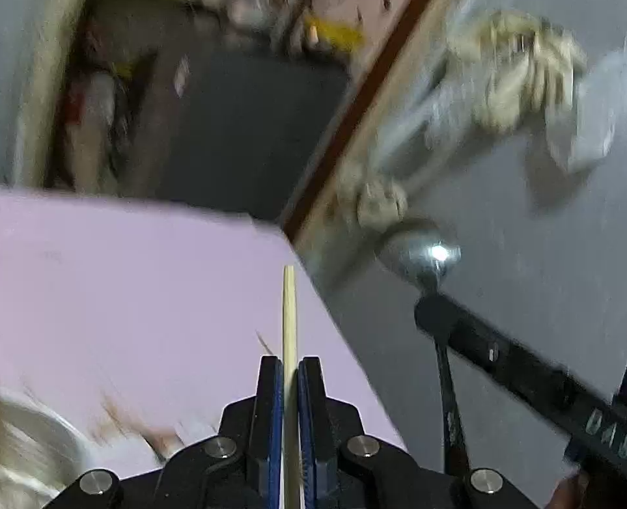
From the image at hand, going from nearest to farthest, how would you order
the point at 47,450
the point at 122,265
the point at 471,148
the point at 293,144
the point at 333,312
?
the point at 47,450, the point at 122,265, the point at 471,148, the point at 333,312, the point at 293,144

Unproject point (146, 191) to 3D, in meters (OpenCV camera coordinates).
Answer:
(-0.543, -0.209, 1.223)

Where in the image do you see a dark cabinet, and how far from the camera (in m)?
[243,119], 1.119 m

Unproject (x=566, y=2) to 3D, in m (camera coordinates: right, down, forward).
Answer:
(0.550, -0.537, 0.600)

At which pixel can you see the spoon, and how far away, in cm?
[418,256], 18.1 cm

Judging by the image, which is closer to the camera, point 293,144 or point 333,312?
point 333,312

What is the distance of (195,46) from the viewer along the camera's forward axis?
39.11 inches

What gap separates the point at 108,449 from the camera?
0.223 meters

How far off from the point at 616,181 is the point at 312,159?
98.4 cm

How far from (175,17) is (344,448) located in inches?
77.07

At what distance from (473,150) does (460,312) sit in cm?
75.3

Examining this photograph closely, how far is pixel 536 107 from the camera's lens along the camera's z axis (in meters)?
0.653

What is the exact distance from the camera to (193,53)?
999 millimetres

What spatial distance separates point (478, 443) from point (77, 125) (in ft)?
5.493

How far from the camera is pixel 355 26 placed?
115.1 cm

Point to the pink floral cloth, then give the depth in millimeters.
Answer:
(99,282), 328 millimeters

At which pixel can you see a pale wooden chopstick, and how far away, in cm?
[290,314], 13.9 cm

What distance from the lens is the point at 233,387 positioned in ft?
1.072

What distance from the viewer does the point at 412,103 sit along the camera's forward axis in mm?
847

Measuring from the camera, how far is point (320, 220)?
102.4 cm
